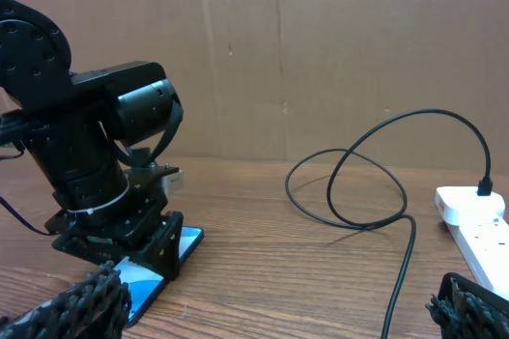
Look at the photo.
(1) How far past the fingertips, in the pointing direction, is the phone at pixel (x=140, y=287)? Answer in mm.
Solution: 179 mm
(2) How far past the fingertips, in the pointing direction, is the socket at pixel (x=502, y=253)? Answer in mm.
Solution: 188 mm
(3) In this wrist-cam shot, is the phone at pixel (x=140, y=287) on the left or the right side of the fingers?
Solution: left
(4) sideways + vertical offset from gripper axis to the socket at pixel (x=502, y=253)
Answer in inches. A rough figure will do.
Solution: right 9 in; down 5 in
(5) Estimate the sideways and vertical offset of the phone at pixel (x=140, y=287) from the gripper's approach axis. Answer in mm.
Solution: left 157 mm; down 178 mm
